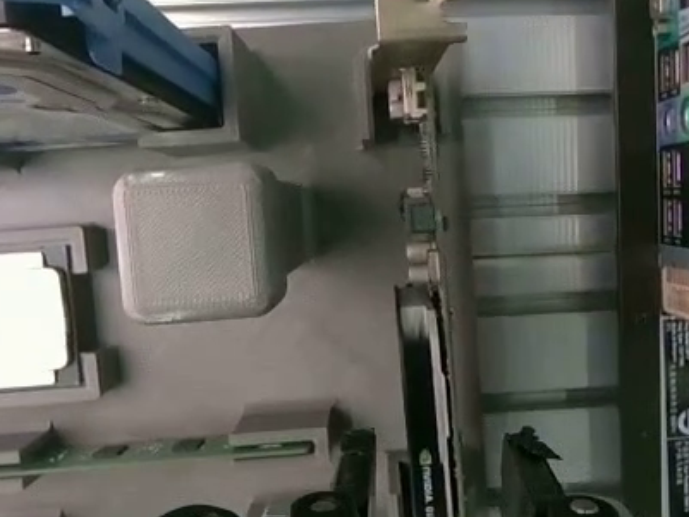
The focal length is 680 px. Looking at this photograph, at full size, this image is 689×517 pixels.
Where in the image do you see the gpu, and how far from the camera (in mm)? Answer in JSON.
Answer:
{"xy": [430, 425], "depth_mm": 192}

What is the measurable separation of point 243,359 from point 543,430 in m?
0.12

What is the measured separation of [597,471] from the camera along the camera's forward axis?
0.27 m

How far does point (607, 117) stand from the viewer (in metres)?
0.26

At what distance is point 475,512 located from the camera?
0.27 meters

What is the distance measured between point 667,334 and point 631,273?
27 mm

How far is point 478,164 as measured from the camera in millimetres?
265

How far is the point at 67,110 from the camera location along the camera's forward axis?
0.597ft

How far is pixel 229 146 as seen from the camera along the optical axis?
0.784 feet

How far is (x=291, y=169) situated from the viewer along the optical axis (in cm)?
26.5

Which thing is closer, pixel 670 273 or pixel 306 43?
pixel 670 273

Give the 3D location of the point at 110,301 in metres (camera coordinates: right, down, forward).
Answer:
(-0.089, 0.016, 0.270)

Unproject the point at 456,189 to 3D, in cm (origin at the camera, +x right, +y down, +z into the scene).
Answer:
(4.4, -2.7, 26.5)

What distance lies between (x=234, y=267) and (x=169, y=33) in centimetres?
8.2

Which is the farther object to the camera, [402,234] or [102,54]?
[402,234]

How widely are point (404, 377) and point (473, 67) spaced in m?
0.13

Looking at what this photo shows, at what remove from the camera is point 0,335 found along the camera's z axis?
0.846ft
